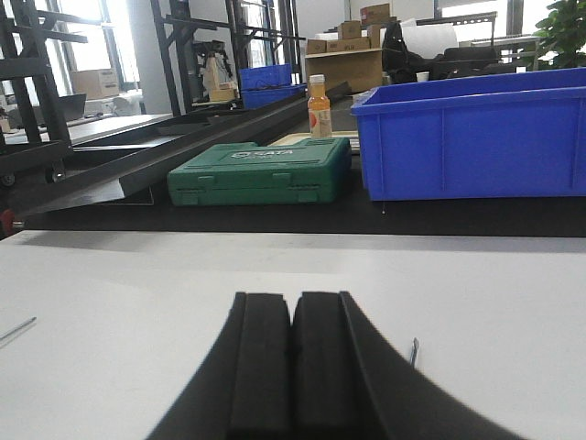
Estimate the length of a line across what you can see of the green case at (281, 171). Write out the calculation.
Physical size ≈ 37.0 cm
Edge pixels: (167, 177), (349, 169)
Apparent size = √((349 - 167)² + (177 - 169)²) = 182 px
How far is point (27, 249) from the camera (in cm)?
90.2
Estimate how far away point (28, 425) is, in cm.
43.3
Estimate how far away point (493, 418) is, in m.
0.38
